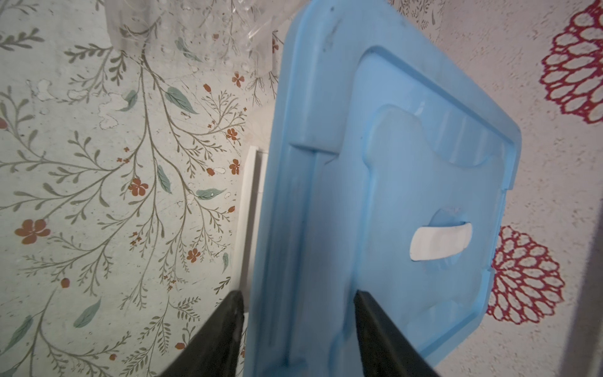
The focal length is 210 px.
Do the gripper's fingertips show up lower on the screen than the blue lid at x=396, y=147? yes
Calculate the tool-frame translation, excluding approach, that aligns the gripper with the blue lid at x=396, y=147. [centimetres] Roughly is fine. right 6 centimetres and up 5 centimetres
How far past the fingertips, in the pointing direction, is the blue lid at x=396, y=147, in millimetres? 50 millimetres
